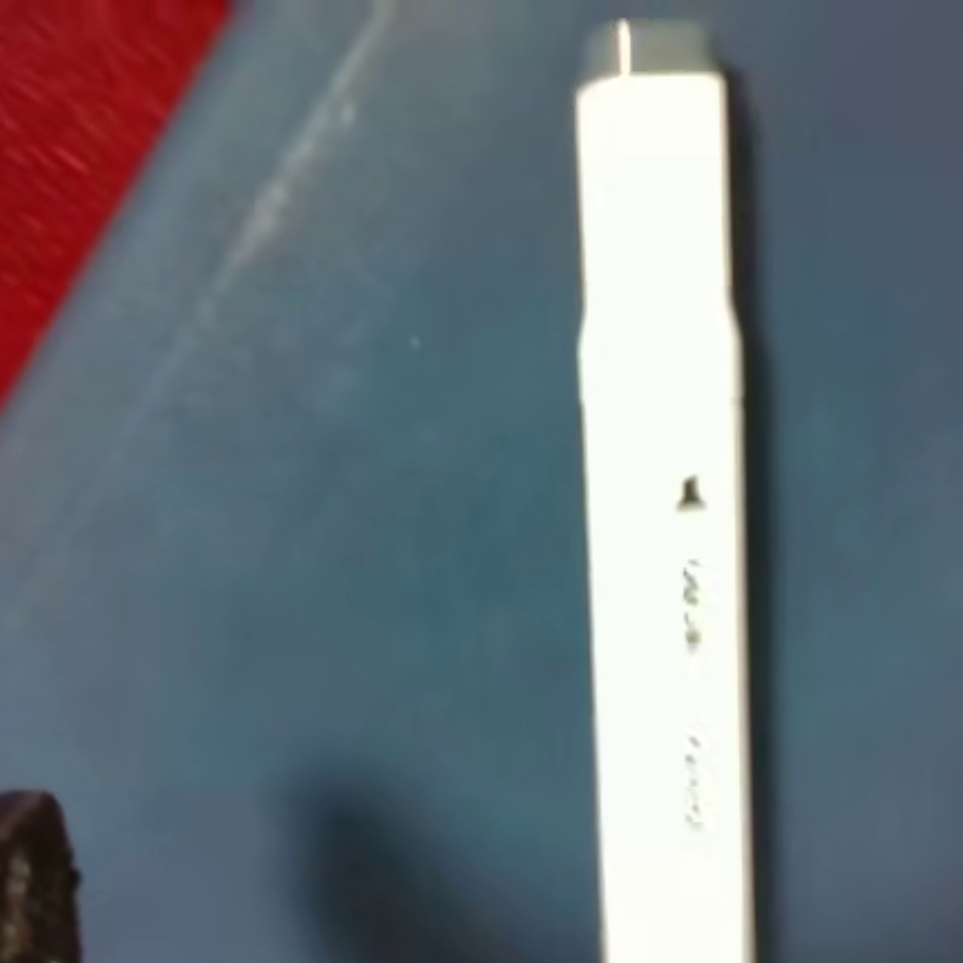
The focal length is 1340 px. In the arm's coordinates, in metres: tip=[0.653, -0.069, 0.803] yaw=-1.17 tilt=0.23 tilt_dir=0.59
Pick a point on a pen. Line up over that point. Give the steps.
Pen: at (664, 561)
Going straight down, the gripper lands at: (589, 804)
Gap right in the image ≈ 0.007 m
Gap up in the image ≈ 0.026 m
Image right, in the arm's axes = (cos(yaw), sin(yaw)) = (cos(-1.17), sin(-1.17)) = (0.390, -0.921)
Image up, in the arm's axes = (-sin(yaw), cos(yaw)) = (0.921, 0.390)
Move = gap right × image right + gap up × image up = 0.007 × (0.390, -0.921) + 0.026 × (0.921, 0.390) = (0.027, 0.004) m
Goal = tip + move = (0.653, -0.069) + (0.027, 0.004) = (0.680, -0.065) m
Length of the move = √(0.027² + 0.004²) = 0.027 m
Lined up to begin with (within 0.02 m)? 0.027 ≥ 0.02, so no
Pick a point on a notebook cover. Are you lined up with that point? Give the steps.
Notebook cover: at (320, 582)
Going straight down, the gripper lands at: (589, 804)
Gap right in the image ≈ -0.030 m
Gap up in the image ≈ 0.020 m
Image right, in the arm's axes = (cos(yaw), sin(yaw)) = (cos(-1.17), sin(-1.17)) = (0.390, -0.921)
Image up, in the arm's axes = (-sin(yaw), cos(yaw)) = (0.921, 0.390)
Move = gap right × image right + gap up × image up = -0.030 × (0.390, -0.921) + 0.020 × (0.921, 0.390) = (0.007, 0.035) m
Goal = tip + move = (0.653, -0.069) + (0.007, 0.035) = (0.660, -0.034) m
Length of the move = √(0.007² + 0.035²) = 0.036 m
Lined up (within 0.02 m)? 0.036 ≥ 0.02, so no
